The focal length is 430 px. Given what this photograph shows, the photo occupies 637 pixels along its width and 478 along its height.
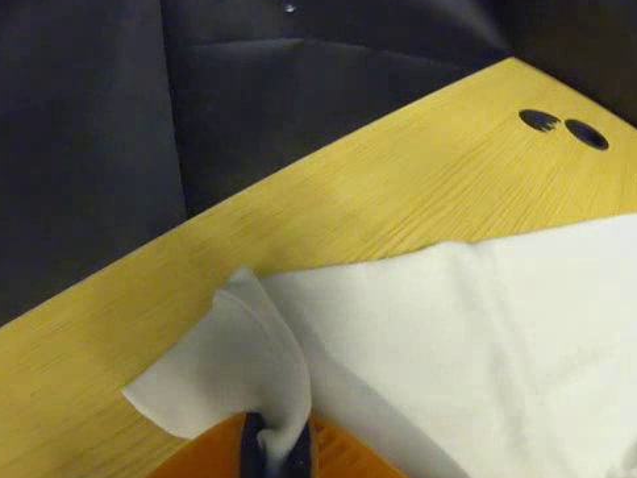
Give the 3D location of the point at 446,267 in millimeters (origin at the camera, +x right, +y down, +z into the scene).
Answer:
(68, 17, 215)

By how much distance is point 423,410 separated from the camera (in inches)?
6.22

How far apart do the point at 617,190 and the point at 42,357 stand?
0.435 metres

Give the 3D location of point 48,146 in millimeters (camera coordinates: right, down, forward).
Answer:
(-313, -123, 407)

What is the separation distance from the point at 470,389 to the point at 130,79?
0.493 m

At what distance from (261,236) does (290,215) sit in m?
0.026

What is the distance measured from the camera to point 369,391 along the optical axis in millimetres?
162

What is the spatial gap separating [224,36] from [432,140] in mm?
319

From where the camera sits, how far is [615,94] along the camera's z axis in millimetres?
400

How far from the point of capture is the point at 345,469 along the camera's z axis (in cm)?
10.4

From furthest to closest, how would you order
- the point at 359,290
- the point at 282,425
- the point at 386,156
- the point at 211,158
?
the point at 211,158 → the point at 386,156 → the point at 359,290 → the point at 282,425

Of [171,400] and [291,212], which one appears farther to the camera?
[291,212]

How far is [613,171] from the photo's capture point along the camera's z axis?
32.5cm

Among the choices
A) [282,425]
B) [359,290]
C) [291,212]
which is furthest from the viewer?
[291,212]

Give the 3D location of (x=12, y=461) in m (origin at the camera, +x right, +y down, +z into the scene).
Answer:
(-0.124, 0.107, 0.117)

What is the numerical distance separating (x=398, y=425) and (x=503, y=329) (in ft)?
0.254

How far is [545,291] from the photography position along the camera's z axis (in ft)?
0.688

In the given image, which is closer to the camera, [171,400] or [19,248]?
[171,400]

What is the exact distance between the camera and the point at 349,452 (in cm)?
11.4

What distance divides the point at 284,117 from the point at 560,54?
38.3 cm

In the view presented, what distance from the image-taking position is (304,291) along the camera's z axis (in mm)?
197

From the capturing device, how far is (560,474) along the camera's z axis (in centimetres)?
13.5

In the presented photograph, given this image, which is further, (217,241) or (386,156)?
(386,156)
